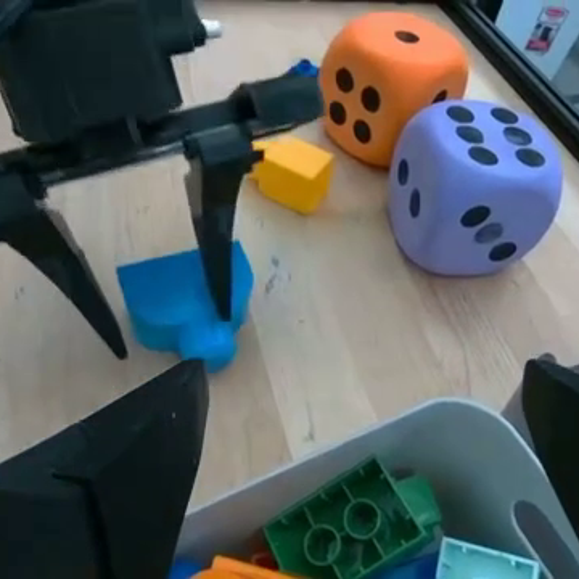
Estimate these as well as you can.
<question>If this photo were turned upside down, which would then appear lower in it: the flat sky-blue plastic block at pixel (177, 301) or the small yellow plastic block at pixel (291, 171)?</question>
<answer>the small yellow plastic block</answer>
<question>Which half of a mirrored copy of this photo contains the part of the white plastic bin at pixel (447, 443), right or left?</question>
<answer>left</answer>
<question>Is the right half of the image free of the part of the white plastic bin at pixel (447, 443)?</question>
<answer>no</answer>
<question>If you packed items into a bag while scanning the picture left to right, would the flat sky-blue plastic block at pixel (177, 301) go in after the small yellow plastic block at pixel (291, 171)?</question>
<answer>no</answer>
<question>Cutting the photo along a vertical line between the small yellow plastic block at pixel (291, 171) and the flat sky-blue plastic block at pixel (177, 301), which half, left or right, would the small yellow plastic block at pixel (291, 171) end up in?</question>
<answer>right</answer>
